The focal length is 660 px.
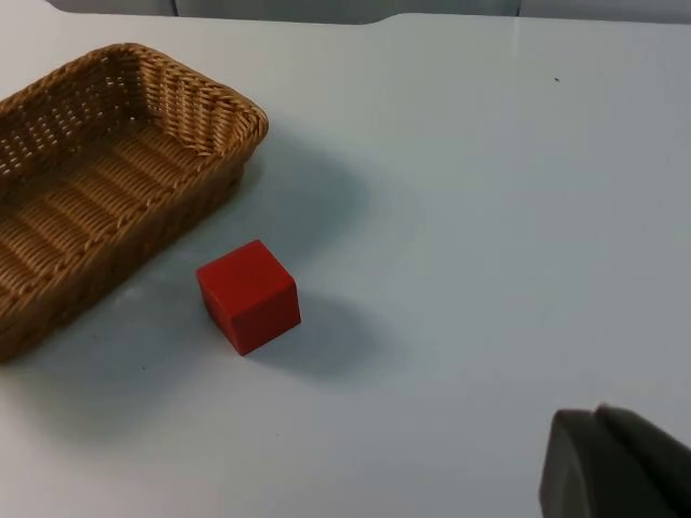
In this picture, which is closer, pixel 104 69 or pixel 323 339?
pixel 323 339

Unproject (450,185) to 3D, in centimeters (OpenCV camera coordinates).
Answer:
(9.0, -7.9, 55.7)

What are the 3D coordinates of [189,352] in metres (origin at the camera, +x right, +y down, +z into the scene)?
(-0.106, 0.051, 0.452)

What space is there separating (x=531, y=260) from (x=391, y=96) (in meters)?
0.232

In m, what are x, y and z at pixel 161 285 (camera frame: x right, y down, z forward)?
(-0.135, 0.006, 0.489)

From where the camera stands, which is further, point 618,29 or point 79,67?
point 618,29

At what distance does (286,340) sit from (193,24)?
1.406 feet

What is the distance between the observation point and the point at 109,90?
23.51 inches

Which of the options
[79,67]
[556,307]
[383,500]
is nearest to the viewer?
[383,500]

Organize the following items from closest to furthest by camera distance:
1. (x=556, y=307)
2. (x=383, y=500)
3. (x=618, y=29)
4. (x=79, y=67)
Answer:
(x=383, y=500) → (x=556, y=307) → (x=79, y=67) → (x=618, y=29)

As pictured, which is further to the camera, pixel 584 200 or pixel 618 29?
pixel 618 29

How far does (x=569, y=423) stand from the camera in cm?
11.2

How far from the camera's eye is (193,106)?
56.2 cm

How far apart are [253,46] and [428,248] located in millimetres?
324

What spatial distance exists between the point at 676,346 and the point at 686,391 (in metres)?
0.034

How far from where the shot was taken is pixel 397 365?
1.458 ft

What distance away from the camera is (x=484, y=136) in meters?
0.598

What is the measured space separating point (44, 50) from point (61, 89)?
0.525 feet

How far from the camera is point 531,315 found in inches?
18.50

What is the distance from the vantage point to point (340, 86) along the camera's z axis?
0.646 m

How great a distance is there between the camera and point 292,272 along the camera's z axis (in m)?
0.497

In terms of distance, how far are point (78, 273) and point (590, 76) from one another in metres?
0.511

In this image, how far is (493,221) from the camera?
529mm
